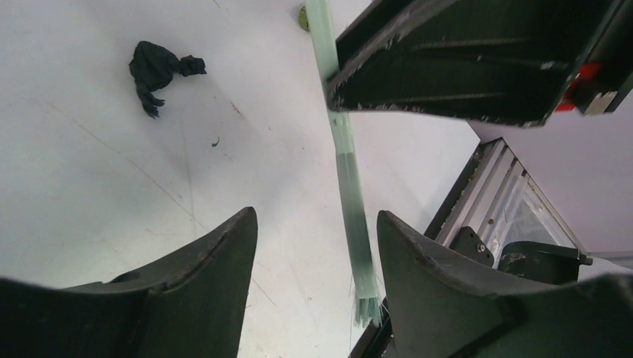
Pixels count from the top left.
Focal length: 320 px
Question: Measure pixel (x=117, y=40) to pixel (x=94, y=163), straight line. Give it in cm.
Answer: 12.6 cm.

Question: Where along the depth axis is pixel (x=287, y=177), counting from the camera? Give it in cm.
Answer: 35.1 cm.

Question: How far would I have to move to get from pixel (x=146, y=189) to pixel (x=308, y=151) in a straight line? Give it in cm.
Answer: 17.3 cm.

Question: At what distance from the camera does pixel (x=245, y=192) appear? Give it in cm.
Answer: 32.3 cm.

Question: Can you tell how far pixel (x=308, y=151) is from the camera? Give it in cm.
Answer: 37.3 cm.

